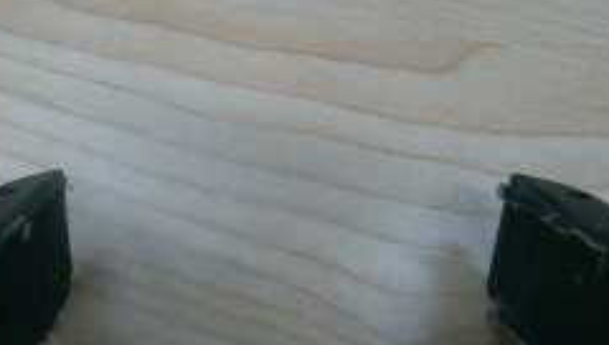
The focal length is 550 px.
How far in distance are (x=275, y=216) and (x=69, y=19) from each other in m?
0.071

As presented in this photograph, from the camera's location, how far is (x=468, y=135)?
0.123 m

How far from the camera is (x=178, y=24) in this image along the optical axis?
129 mm

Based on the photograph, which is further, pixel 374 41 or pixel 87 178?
pixel 374 41

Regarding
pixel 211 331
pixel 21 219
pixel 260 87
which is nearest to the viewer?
pixel 21 219

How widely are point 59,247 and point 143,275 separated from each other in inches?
0.78

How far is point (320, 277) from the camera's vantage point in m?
0.103

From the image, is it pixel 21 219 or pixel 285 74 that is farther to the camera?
pixel 285 74

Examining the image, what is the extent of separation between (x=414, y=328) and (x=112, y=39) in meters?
0.090

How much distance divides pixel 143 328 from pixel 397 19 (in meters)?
0.093

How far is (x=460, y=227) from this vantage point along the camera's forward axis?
0.112m

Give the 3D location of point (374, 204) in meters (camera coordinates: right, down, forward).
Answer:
(0.013, 0.006, 0.112)

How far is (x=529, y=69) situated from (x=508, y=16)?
17 millimetres

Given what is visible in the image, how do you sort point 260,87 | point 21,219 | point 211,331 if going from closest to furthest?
point 21,219 < point 211,331 < point 260,87

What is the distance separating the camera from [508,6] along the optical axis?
0.472ft

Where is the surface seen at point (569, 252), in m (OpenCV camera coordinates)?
(0.034, 0.011, 0.078)

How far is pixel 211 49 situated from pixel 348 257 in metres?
0.058

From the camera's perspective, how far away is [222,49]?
0.417ft

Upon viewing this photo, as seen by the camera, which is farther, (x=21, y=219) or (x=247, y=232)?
(x=247, y=232)

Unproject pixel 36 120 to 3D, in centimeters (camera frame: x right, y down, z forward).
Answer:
(-5.7, -1.1, 11.2)

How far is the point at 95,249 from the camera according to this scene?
10.0 cm

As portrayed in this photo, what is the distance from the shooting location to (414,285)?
0.105 m

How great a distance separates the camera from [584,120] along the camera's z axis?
129 millimetres
